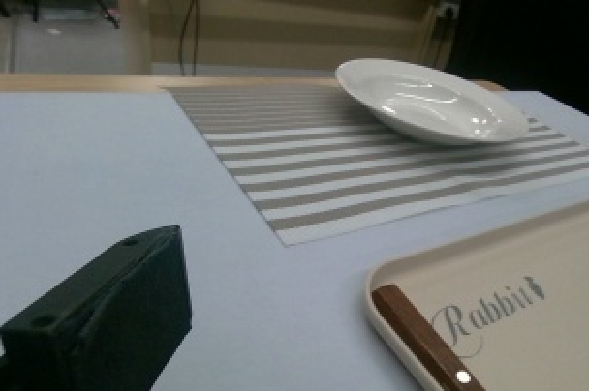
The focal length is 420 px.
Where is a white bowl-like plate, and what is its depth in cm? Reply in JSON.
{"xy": [434, 107], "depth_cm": 50.4}
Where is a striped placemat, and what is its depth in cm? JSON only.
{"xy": [334, 177], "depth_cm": 33.3}
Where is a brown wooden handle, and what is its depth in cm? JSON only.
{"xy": [400, 314], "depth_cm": 21.0}
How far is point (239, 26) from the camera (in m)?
1.500
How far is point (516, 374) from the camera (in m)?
0.211
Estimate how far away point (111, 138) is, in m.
0.309
